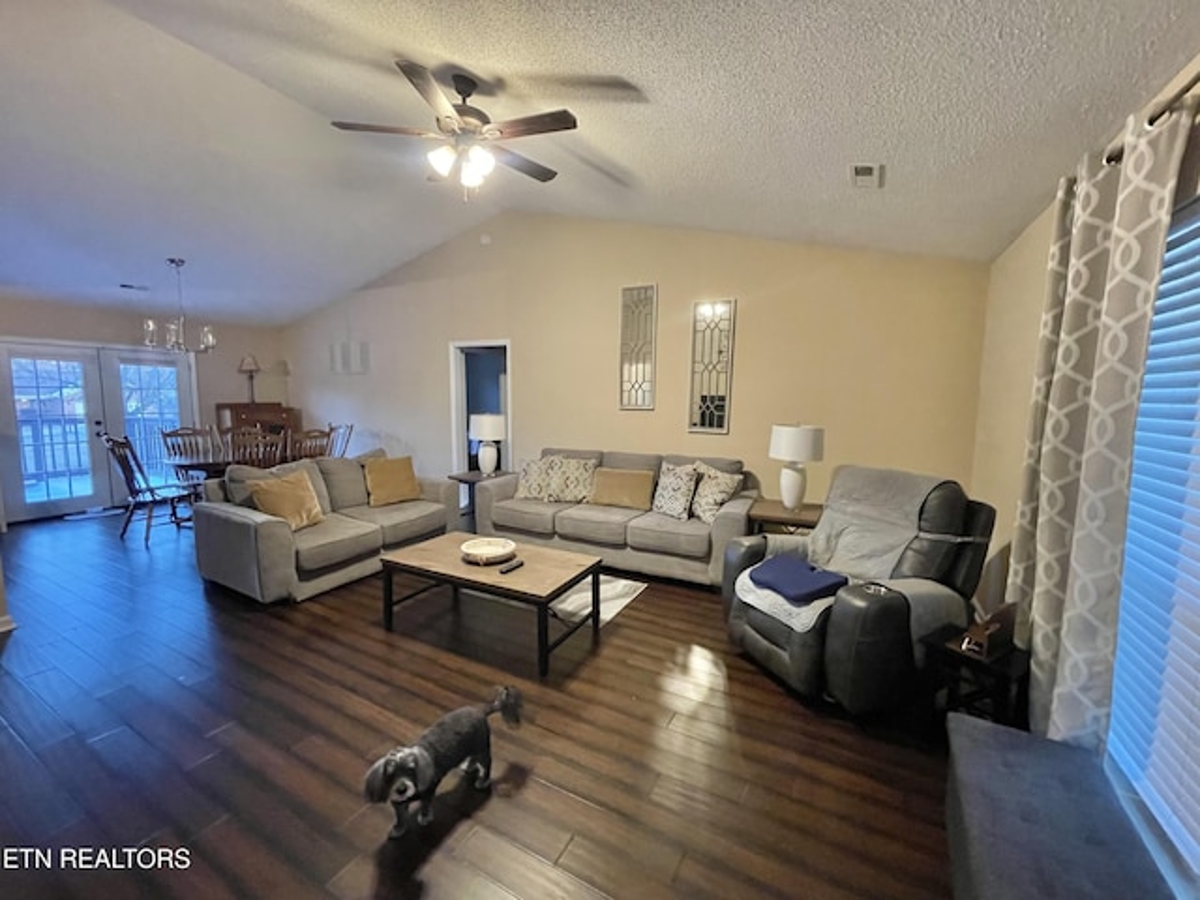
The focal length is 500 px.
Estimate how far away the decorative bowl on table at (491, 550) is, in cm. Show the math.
Edge pixels: (460, 552), (516, 552)
True span ≈ 32.2 cm
Span in the image = 516 − 460 = 56 px
Depth = focal length × true span ÷ span in the image = 500 × 32.2 ÷ 56 = 287.5 cm
